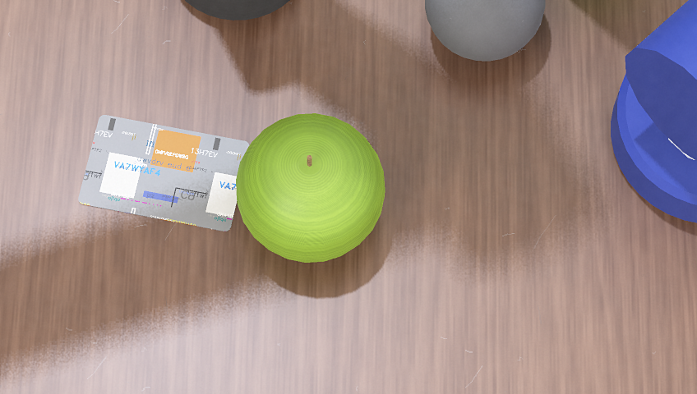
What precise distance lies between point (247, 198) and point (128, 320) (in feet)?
0.33

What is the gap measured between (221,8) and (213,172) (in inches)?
3.68

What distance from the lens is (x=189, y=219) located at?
1.08m

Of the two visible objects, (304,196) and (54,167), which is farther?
(54,167)

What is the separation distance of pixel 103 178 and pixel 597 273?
0.28 metres

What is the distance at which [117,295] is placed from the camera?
1064mm

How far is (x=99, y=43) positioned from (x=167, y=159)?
0.08 metres

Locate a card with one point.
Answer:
(163, 172)

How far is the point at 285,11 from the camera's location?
112.1 centimetres

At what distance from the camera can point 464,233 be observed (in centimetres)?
107.7

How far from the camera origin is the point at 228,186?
3.558 feet

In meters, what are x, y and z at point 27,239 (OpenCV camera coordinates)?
(-0.176, 0.023, 1.075)

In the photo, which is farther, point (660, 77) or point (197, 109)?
point (197, 109)

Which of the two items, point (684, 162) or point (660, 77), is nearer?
point (660, 77)

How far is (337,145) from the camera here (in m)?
1.02

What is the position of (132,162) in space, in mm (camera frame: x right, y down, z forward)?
(-120, -19, 1089)

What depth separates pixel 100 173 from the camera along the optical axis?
1.09 meters

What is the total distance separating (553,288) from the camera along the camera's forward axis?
1.07 metres
